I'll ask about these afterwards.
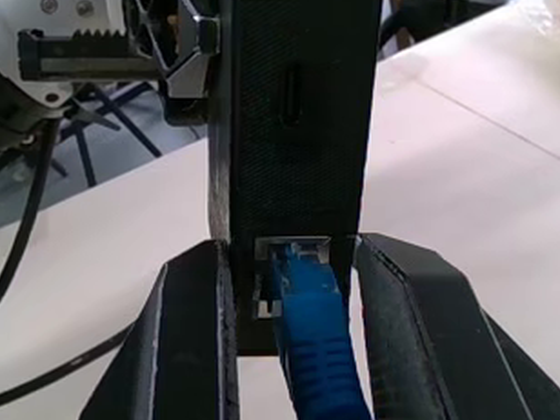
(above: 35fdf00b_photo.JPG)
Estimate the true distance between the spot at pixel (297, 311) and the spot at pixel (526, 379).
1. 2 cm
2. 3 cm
2
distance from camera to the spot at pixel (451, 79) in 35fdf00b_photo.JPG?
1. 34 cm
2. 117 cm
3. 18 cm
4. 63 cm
4
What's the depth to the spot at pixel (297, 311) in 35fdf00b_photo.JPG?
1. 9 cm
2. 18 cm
1
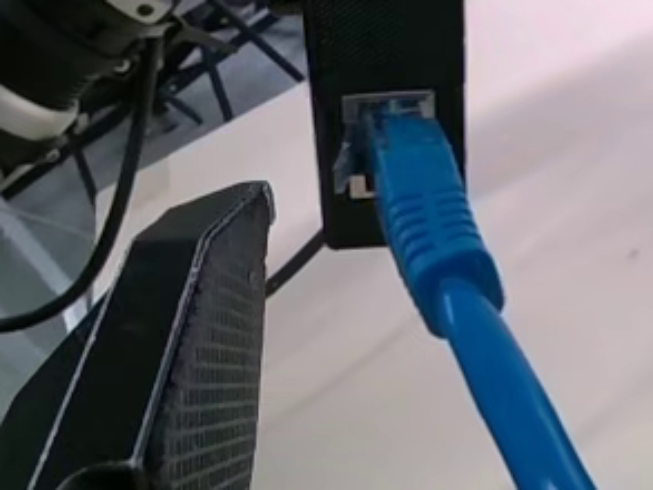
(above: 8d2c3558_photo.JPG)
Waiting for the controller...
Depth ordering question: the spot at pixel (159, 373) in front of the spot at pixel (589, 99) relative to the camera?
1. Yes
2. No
1
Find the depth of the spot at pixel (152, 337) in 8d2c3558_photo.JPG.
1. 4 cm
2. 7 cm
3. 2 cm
2
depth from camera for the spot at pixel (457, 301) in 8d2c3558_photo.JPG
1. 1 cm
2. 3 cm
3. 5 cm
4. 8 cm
4
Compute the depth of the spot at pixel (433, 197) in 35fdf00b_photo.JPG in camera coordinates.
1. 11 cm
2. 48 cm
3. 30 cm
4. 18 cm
2
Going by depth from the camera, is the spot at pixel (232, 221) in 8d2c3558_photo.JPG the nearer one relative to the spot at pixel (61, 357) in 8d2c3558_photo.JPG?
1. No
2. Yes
1
